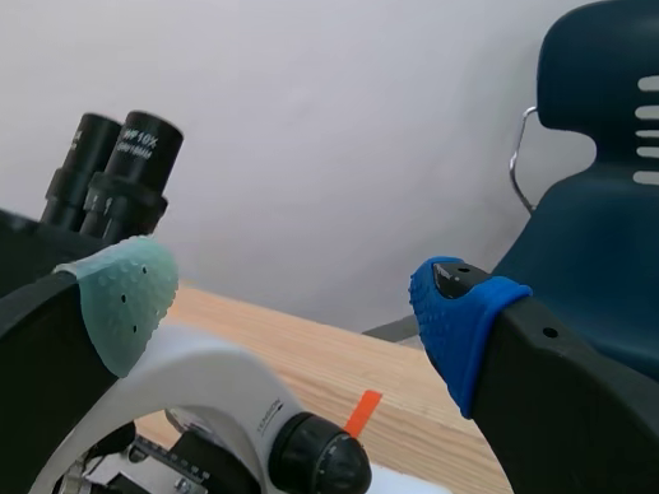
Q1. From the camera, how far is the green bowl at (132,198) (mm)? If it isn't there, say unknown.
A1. unknown

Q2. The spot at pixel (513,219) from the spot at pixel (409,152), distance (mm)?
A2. 366 mm.

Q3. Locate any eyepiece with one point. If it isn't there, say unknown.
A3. (137,149)

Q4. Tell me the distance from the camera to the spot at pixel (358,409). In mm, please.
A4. 506 mm.

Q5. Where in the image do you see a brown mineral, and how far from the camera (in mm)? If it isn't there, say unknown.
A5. unknown

